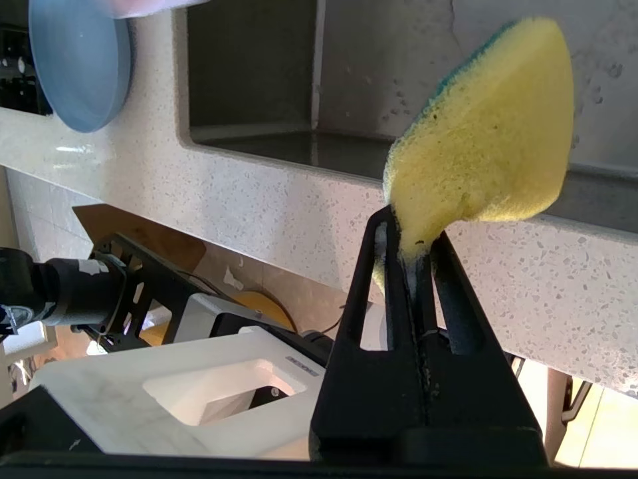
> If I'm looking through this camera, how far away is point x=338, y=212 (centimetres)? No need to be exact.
about 37 cm
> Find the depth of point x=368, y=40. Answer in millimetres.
about 552 mm
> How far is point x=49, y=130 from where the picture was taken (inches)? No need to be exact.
about 27 in
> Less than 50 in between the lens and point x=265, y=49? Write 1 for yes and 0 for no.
1
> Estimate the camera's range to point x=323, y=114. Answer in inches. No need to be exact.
about 25 in
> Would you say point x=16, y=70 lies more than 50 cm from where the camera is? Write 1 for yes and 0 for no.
1
